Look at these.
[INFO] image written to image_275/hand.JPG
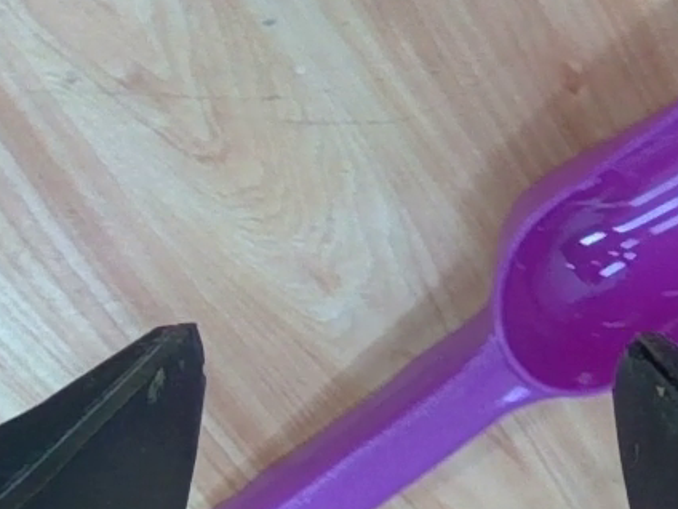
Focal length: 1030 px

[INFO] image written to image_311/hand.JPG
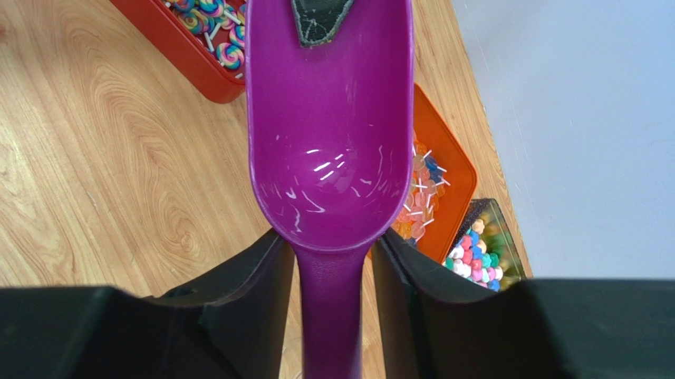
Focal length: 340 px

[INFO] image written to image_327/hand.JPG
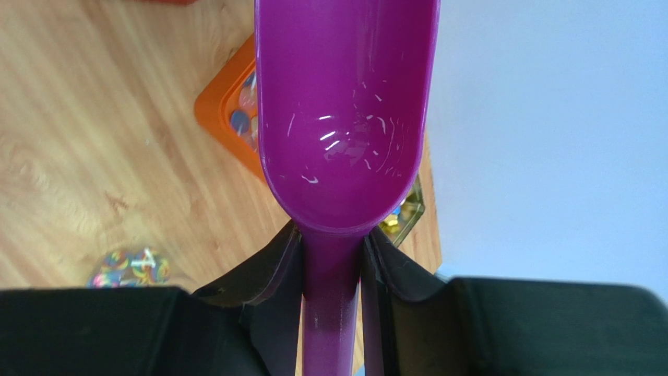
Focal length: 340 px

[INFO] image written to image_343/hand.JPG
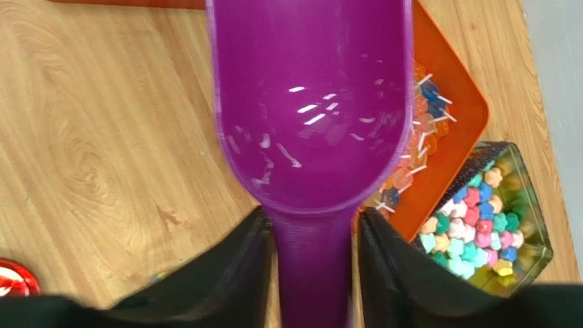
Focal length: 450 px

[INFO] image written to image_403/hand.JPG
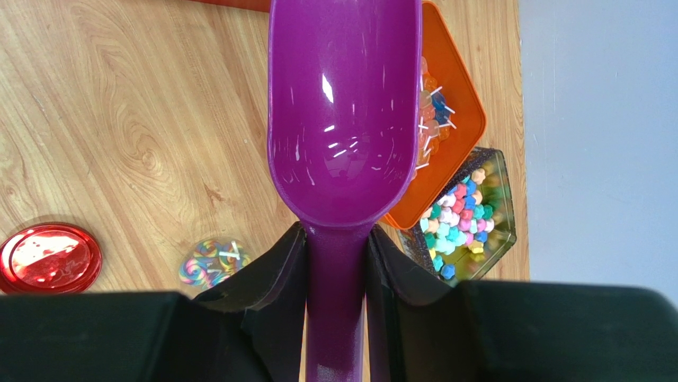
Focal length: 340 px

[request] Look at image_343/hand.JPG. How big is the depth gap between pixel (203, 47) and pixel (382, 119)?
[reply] 253 mm
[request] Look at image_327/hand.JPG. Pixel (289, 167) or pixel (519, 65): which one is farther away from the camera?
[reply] pixel (519, 65)
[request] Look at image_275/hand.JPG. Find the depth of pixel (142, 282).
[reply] 295 mm
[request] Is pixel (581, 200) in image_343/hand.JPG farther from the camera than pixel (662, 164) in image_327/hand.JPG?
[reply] yes
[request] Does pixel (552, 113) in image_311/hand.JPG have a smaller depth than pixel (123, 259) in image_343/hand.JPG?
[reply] no
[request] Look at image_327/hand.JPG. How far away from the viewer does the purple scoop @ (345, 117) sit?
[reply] 121 mm
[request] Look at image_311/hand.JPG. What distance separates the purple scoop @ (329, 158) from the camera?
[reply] 129 mm
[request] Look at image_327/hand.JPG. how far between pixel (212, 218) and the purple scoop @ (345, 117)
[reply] 284 mm
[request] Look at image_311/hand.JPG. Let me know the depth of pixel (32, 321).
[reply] 32 mm
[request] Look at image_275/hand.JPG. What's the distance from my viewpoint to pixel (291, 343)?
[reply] 304 mm
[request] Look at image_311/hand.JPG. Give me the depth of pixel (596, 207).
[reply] 538 mm
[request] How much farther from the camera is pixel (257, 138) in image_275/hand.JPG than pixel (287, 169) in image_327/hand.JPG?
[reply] 163 mm
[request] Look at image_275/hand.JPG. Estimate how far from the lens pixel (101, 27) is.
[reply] 274 mm
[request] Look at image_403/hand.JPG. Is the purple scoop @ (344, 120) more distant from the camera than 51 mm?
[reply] yes
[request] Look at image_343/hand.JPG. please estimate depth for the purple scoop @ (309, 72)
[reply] 126 mm
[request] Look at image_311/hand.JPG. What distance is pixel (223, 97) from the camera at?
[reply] 307 mm
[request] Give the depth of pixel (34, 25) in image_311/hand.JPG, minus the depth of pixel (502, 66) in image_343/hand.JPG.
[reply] -299 mm
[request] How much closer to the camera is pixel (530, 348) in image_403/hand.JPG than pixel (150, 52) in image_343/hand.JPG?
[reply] 330 mm
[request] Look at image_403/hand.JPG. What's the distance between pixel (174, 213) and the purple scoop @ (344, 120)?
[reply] 251 mm
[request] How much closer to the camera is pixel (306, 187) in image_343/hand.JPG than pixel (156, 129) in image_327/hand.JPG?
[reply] 184 mm
